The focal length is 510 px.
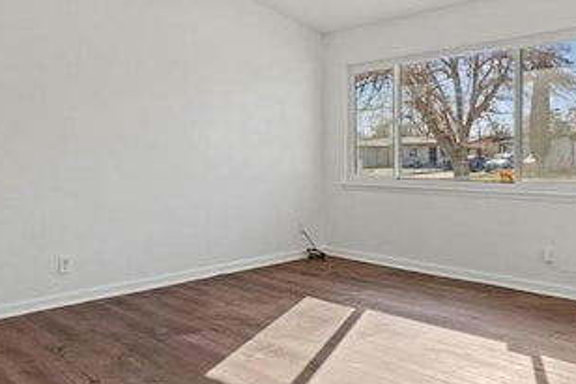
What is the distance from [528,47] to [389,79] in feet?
5.00

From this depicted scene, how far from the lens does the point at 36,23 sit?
12.7ft

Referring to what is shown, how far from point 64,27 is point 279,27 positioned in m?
2.31

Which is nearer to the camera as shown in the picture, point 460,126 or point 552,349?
point 552,349

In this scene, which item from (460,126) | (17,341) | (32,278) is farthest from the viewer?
(460,126)

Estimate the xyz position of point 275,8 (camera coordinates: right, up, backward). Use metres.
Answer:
(-0.12, 1.98, -5.40)

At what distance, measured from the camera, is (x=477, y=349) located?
310 centimetres

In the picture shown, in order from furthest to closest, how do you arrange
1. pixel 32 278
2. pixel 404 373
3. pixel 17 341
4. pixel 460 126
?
pixel 460 126 → pixel 32 278 → pixel 17 341 → pixel 404 373

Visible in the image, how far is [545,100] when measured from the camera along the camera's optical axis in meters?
4.30

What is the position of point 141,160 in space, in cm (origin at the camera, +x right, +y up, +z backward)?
(-127, 29, -451)

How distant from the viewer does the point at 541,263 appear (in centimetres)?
429

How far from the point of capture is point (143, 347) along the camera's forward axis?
321cm

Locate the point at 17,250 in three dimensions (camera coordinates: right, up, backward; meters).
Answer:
(-1.99, -0.42, -3.90)

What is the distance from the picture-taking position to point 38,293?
400cm

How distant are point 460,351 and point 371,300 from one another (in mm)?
1139

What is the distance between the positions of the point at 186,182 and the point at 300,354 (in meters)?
2.27

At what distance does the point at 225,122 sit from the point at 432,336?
9.34 feet

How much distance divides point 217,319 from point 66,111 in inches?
78.9

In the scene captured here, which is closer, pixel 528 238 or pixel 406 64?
pixel 528 238

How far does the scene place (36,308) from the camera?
13.0 feet

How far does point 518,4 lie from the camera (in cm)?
429

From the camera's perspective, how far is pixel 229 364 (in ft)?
9.66
